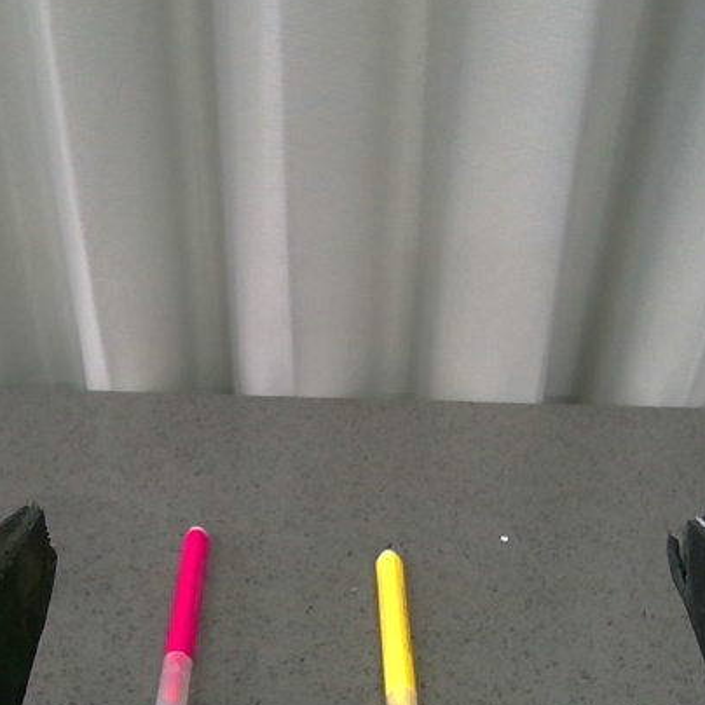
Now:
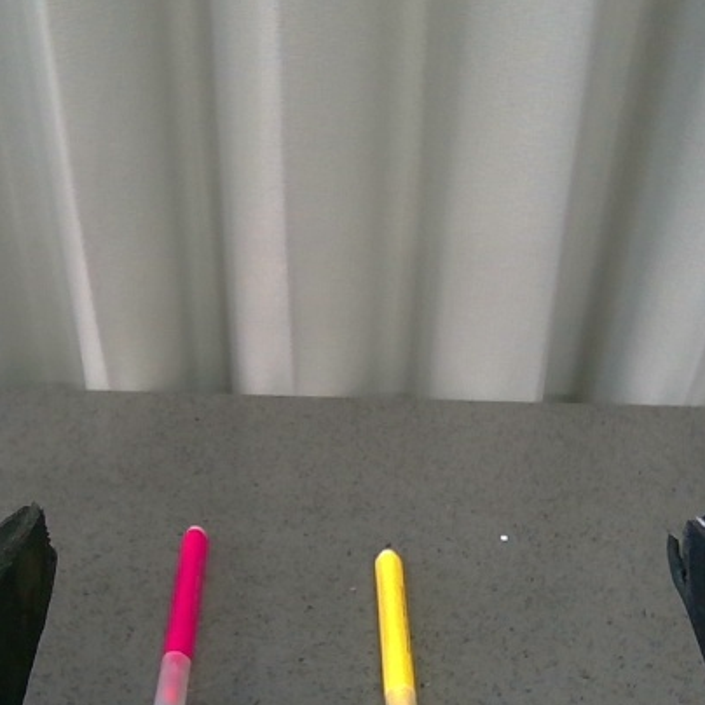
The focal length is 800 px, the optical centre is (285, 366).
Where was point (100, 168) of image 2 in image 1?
[102, 169]
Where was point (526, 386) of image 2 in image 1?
[526, 387]
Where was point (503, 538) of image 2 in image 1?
[503, 539]
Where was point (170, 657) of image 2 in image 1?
[171, 656]
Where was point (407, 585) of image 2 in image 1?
[408, 586]
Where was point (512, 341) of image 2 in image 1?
[512, 342]
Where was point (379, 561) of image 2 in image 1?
[380, 561]
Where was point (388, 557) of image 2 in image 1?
[389, 558]
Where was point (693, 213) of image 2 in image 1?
[693, 215]
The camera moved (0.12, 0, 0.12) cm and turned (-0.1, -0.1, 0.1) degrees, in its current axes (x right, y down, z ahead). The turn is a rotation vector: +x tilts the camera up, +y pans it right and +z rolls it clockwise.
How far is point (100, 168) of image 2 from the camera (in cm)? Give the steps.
Match in image 1: (102, 169)
Lens distortion: small
With the camera's turn undone = (102, 169) rotated by (0.1, 0.1, -0.1) degrees = (103, 168)
Shift in x = 103 - 100 = 3 px, too small to triangulate
Depth ~ 56.0 cm
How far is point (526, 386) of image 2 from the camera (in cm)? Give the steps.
Match in image 1: (526, 387)
Lens distortion: small
With the camera's turn undone = (526, 387) rotated by (0.1, 0.1, -0.1) degrees = (528, 385)
Shift in x = 528 - 526 = 2 px, too small to triangulate
Depth ~ 64.6 cm
